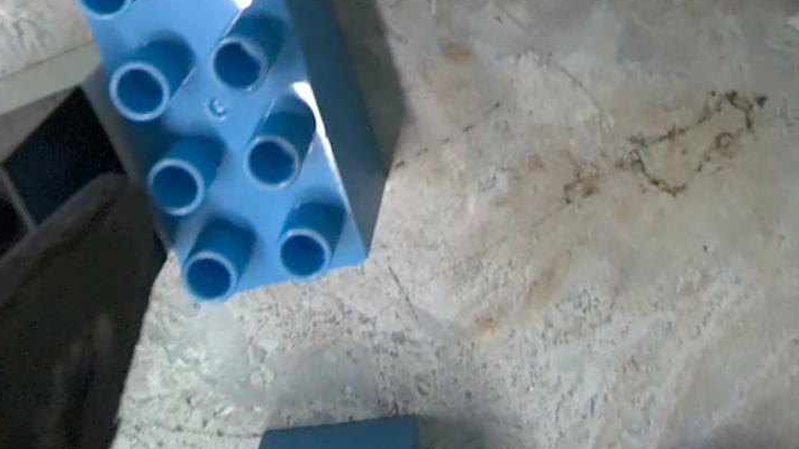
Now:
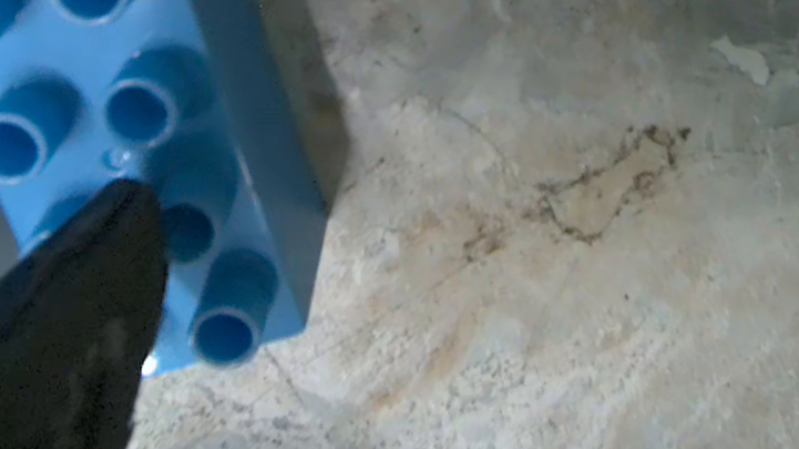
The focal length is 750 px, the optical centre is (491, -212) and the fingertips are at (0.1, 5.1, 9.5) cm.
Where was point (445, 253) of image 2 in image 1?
[547, 193]
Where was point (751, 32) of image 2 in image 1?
out of view
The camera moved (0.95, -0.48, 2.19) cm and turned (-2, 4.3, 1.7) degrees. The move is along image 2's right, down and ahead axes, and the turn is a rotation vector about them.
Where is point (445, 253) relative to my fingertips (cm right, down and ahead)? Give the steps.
Match in image 1: (547, 193)
Lens distortion: small
Corrected for the turn = (547, 193) rotated by (2, -4.3, -1.7) degrees = (501, 158)
Shift in y = 158 - 253 = -95 px
Pixels from centre = 158 - (-212) = 370 px
Depth = (focal length * move down - pixels from centre * move ahead) / shift = (750 * (-0.48) - 370 * 2.19) / (-95) = (-360 - 810.3) / (-95) = -1170.3 / (-95) = 12.3 cm
Right of the camera ≈ -0.8 cm
Down from the camera ≈ 7.1 cm
From the fingertips = (right, down, depth) - fingertips = (-0.8, 7.1, 12.3) - (0.1, 5.1, 9.5) = (-0.9, 2.0, 2.8) cm
Between the fingers? no
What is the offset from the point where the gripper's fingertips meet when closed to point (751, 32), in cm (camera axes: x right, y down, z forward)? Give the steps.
Match in image 1: out of view, so can't triangulate
Depth ≈ 11.9 cm
Right of the camera ≈ 4.1 cm
Down from the camera ≈ 3.6 cm
From the fingertips = (right, down, depth) - fingertips = (4.1, 3.6, 11.9) - (0.1, 5.1, 9.5) = (4.0, -1.5, 2.4) cm
Between the fingers? no
